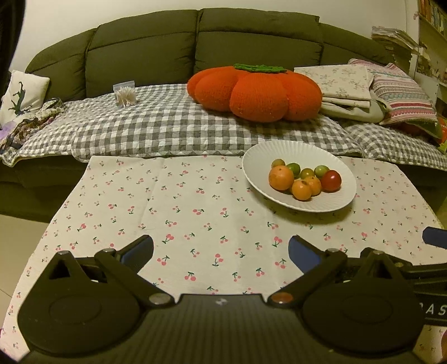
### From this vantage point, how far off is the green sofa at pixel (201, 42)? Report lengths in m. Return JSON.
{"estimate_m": 0.766}

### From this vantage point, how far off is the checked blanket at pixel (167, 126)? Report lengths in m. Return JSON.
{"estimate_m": 0.433}

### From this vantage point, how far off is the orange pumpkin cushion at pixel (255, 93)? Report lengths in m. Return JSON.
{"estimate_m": 0.391}

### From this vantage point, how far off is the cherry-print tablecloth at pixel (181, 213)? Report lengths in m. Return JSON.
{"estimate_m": 0.313}

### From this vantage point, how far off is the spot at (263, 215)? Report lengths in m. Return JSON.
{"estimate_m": 0.304}

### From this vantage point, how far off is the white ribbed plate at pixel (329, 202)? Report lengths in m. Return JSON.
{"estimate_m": 0.294}

